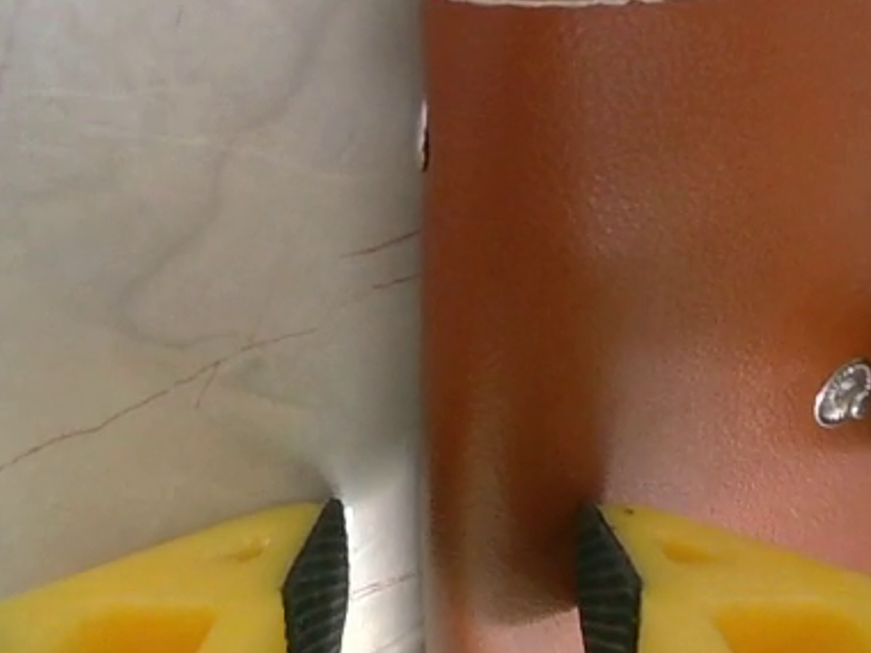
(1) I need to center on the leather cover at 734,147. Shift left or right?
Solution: right
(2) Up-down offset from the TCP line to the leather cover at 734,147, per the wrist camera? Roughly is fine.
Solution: 4 centimetres up
